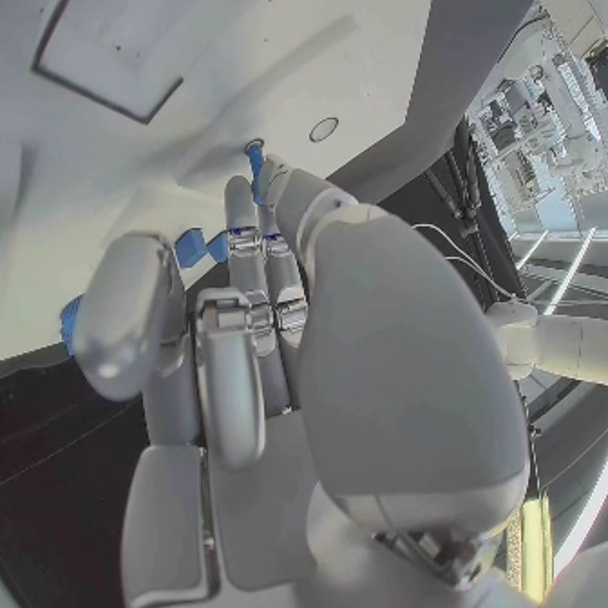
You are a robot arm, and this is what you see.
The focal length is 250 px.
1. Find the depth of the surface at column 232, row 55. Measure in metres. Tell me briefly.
Looks like 0.068 m.
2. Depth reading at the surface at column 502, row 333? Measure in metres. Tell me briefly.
Somewhere near 0.342 m.
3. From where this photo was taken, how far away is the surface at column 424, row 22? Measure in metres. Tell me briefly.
Somewhere near 0.089 m.
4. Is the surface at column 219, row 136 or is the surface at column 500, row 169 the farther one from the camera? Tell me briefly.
The surface at column 500, row 169 is further.
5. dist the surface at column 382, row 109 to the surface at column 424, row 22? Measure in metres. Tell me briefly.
It comes to 0.077 m.
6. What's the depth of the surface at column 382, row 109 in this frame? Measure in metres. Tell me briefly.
About 0.167 m.
